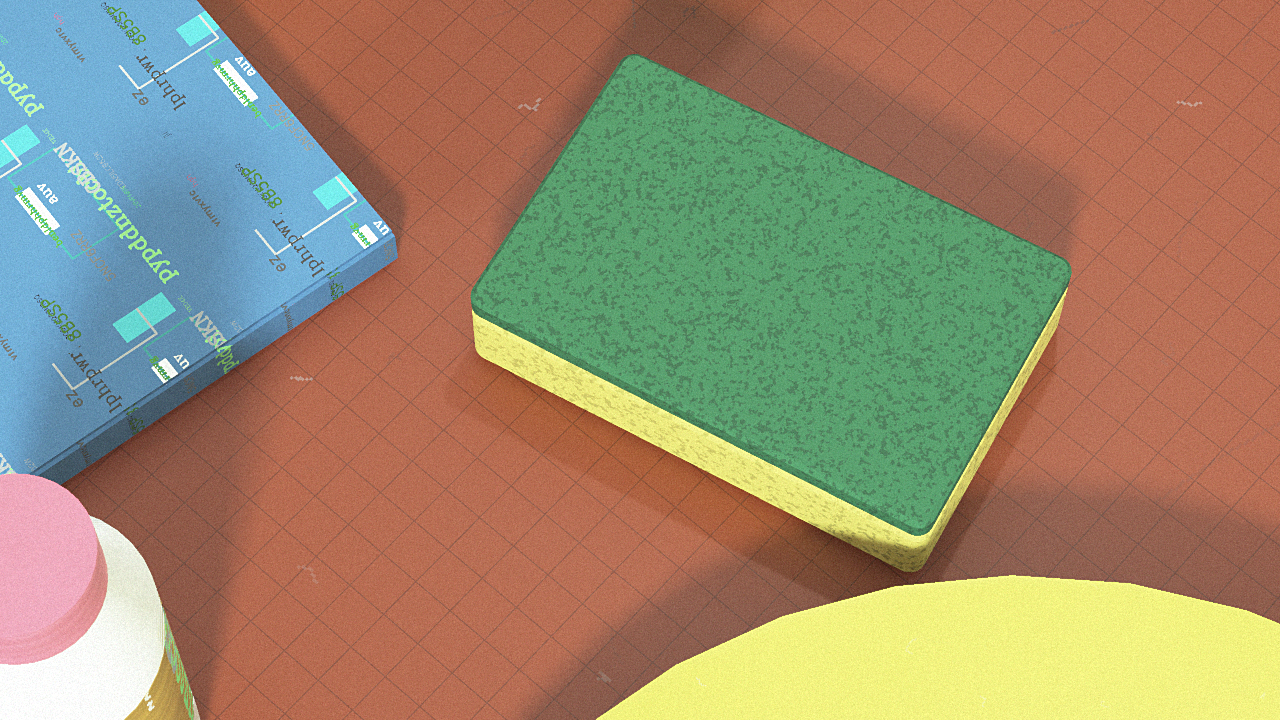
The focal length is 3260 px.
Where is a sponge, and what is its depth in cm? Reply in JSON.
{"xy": [770, 310], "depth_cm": 65.3}
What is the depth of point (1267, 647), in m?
0.624
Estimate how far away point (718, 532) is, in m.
0.660
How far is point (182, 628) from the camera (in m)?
0.650
